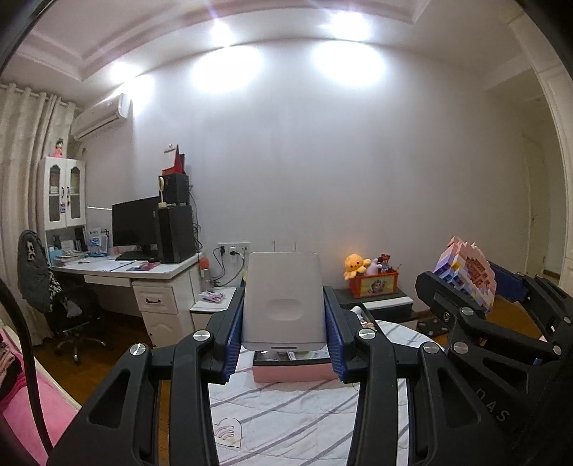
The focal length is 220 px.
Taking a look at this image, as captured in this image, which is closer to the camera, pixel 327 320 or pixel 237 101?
pixel 327 320

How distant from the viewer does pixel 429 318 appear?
1526 millimetres

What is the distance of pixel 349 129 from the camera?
4.741 feet

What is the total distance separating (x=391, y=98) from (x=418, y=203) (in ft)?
2.936

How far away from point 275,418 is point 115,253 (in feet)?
6.514

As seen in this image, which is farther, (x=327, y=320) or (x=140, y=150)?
(x=140, y=150)

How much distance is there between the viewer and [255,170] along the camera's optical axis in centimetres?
150.6

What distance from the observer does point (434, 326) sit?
54.87 inches

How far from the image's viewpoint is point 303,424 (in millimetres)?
250

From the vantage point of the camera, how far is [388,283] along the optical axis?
1.358m

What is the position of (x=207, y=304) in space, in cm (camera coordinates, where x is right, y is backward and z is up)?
(-47.3, -131.9, -44.0)

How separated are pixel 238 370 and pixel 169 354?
40.4 centimetres

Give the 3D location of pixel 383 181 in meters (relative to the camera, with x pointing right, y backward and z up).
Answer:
(0.755, -1.478, 0.401)

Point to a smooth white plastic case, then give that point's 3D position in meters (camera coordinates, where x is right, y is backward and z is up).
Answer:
(284, 305), at (0.001, -0.097, -0.031)

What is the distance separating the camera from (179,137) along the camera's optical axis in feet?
4.916

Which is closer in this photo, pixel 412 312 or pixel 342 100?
pixel 412 312

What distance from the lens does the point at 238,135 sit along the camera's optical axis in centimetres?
148.2

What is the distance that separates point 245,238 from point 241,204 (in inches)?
9.69
